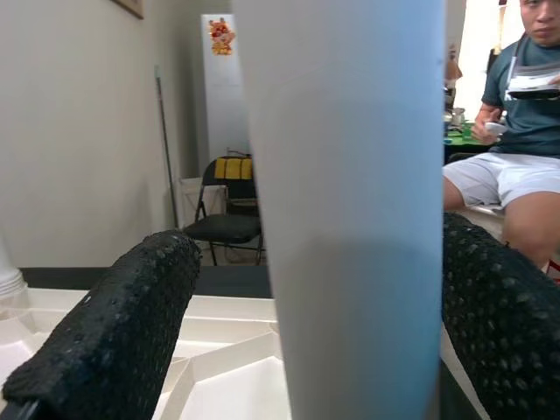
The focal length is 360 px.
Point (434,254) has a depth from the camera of 6.6 cm.
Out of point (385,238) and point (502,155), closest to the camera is point (385,238).
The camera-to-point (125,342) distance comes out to 6.0 cm.
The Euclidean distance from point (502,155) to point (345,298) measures 125.1 cm.
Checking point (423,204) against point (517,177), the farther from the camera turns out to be point (517,177).
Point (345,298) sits 6.2 cm from the camera.
